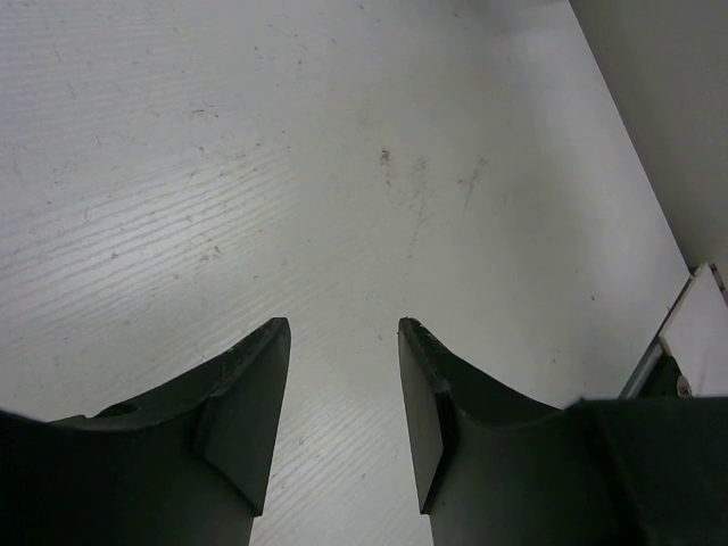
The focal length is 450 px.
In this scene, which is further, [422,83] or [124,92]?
[422,83]

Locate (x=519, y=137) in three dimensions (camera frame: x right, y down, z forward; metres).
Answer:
(0.141, -0.123, 0.380)

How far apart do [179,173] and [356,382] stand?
13.9 centimetres

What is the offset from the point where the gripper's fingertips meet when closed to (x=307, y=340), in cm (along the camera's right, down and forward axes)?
(-2.0, 1.5, 7.9)

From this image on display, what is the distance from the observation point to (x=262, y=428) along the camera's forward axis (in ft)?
0.38

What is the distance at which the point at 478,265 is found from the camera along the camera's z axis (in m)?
0.32

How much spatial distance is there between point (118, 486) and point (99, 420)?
0.65 inches

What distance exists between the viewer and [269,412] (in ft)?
0.40

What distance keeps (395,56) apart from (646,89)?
1.287ft

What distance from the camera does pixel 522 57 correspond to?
1.348 feet

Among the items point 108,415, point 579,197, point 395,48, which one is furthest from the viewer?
point 579,197

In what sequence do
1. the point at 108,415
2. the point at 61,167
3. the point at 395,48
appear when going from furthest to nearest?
1. the point at 395,48
2. the point at 61,167
3. the point at 108,415

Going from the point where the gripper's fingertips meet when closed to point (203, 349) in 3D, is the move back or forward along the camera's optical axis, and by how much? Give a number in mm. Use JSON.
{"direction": "forward", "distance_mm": 49}

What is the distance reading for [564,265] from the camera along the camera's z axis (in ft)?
1.25

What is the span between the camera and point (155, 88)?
0.687ft

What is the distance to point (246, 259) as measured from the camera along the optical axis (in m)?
0.22

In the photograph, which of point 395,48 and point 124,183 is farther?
point 395,48

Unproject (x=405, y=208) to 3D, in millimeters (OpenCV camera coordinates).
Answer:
(32, -46, 287)

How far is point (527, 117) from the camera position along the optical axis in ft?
1.29

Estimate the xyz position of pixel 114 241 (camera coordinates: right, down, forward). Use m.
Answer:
(-0.102, -0.016, 0.187)

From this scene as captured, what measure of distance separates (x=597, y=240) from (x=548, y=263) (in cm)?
9.4

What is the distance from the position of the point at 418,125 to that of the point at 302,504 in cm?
24.6

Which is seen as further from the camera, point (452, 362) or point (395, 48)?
point (395, 48)

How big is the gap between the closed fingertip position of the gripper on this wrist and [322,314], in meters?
0.09

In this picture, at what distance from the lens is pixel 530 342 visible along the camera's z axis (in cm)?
33.3

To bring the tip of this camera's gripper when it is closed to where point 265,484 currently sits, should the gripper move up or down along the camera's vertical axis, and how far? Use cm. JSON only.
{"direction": "down", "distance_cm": 3.8}

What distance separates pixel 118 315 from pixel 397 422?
0.15 m
